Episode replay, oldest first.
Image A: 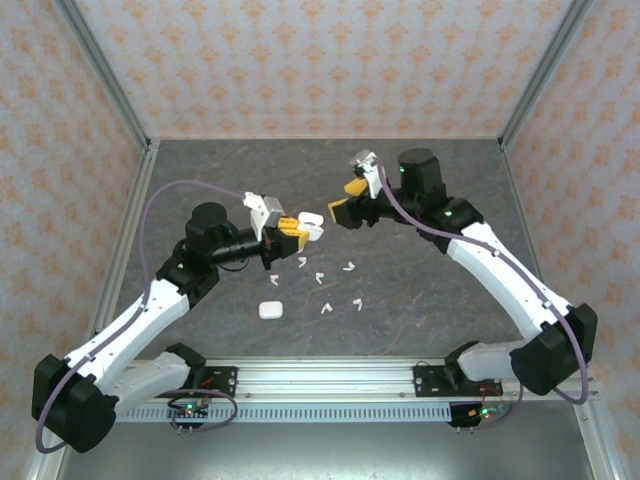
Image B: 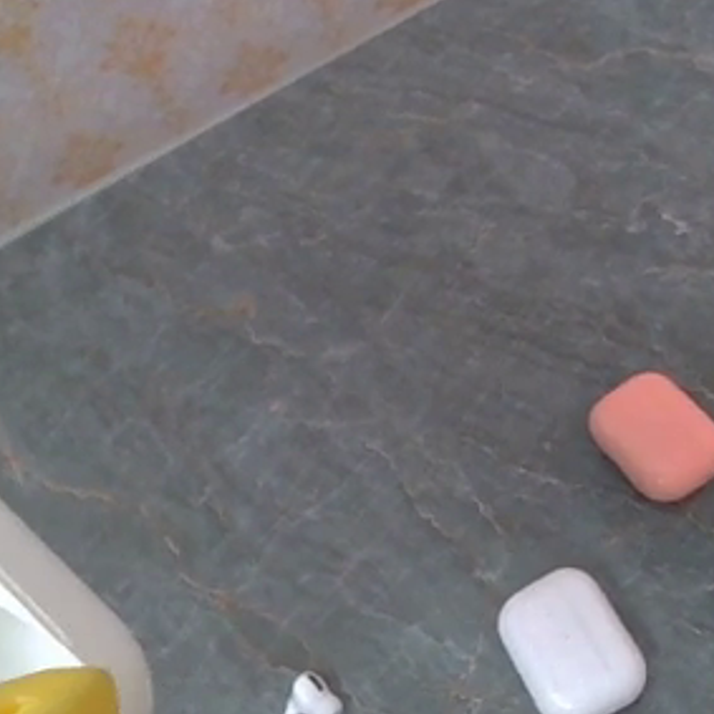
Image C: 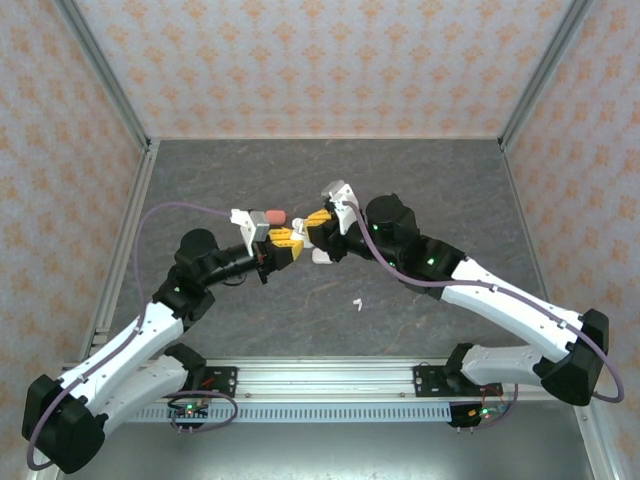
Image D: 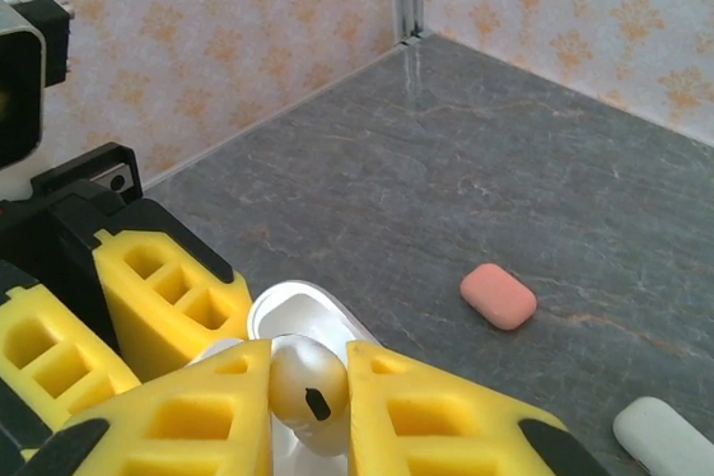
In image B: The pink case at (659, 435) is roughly 2 inches across.
